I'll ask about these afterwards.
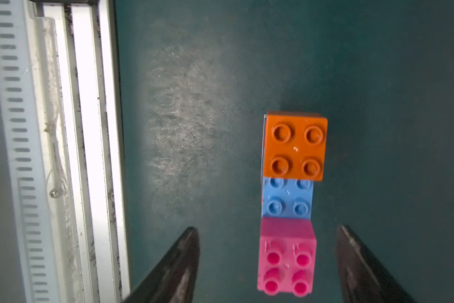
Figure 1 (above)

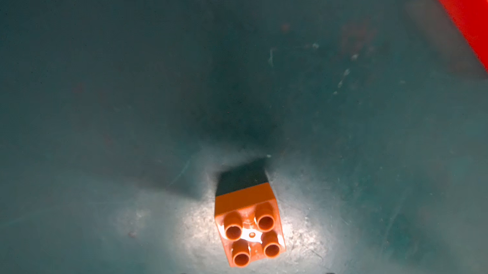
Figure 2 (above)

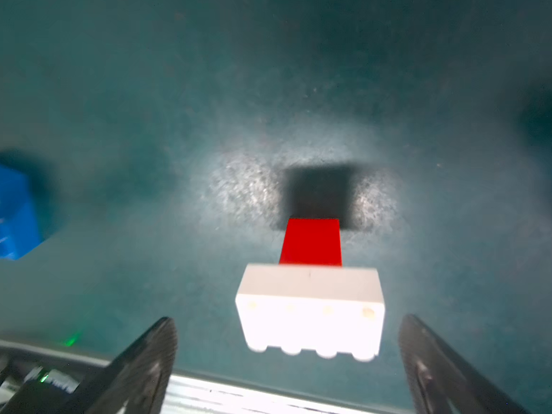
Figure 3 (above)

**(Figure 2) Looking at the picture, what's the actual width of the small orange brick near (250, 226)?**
Roughly 3.1 cm.

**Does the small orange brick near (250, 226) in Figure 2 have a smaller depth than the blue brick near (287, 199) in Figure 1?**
Yes.

